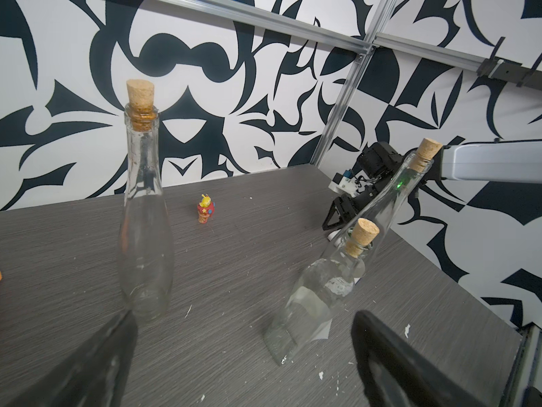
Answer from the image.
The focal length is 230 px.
Operator: Side of the bottle at (144, 256) with respect to the end effector: left or right?
Robot: left
Operator: How far off is the cork at (366, 229) from whoever took this picture (cm)? Leave out the unit.
Robot: 22.9
Operator: Looking down from my wrist, is the cork at (366, 229) off to my left? (yes/no)
Robot: No.
Operator: What distance along the pointing axis separates the jaws from the bottle at (144, 256) (cm)? Leave out the unit.
Robot: 15.5
